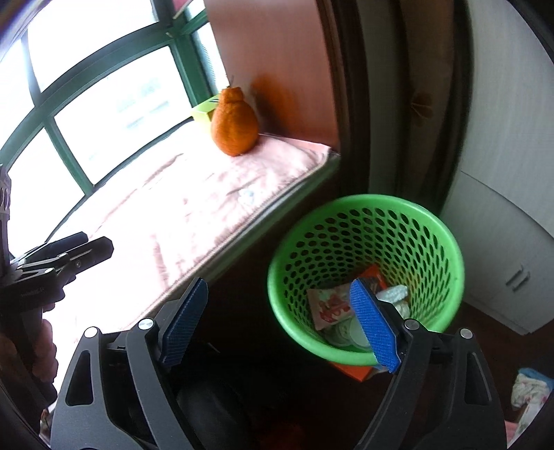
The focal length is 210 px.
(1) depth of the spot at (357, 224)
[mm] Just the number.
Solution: 374
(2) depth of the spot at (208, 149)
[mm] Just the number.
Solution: 506
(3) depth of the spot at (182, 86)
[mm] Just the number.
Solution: 725
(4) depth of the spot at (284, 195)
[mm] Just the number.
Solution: 311
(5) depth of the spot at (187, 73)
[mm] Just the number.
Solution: 672
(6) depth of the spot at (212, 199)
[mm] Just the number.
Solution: 342
